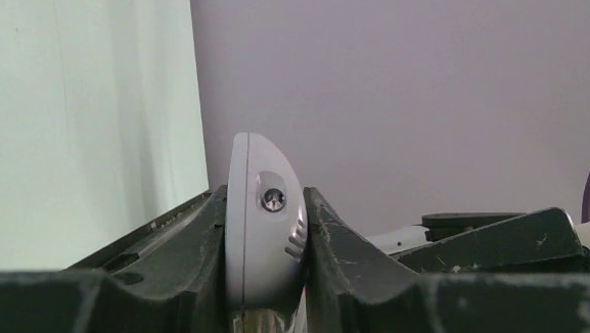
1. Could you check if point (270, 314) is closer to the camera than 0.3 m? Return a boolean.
True
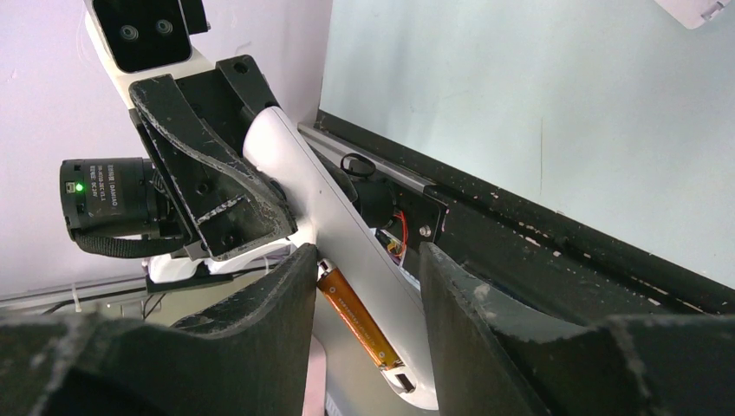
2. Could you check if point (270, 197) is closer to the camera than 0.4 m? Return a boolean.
True
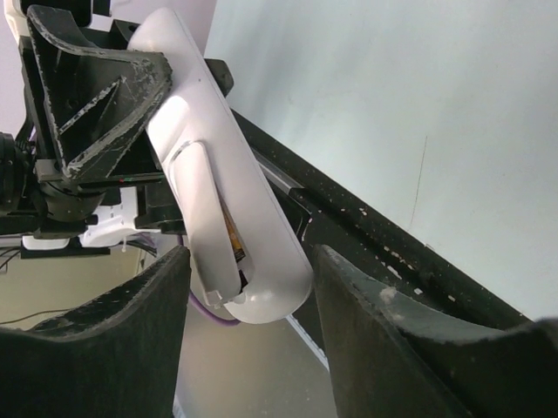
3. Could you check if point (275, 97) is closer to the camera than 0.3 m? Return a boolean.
False
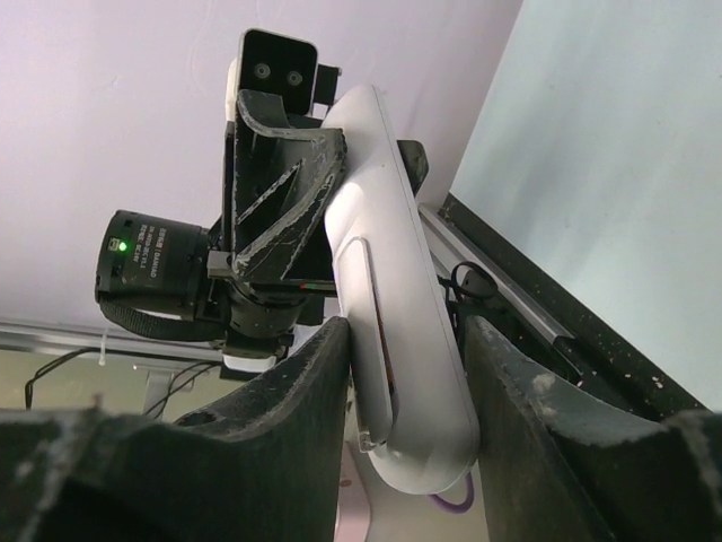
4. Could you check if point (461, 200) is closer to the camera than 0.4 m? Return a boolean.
False
